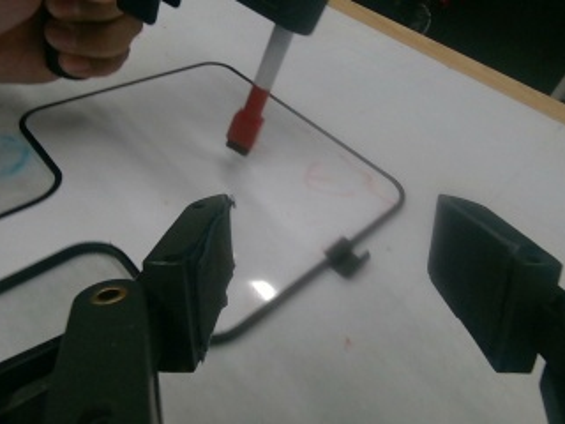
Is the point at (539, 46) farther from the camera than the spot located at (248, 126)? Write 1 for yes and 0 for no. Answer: 1
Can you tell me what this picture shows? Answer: Two dark gripper jaws are over a whitish surface with thin black rounded outlines, while a hand and a dark tool with a red, black-ended tip are visible near the top.
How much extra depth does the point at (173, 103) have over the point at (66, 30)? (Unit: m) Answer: 0.092 meters.
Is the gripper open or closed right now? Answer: It's open.
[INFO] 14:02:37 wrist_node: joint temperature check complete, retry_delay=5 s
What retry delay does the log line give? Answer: 5 s
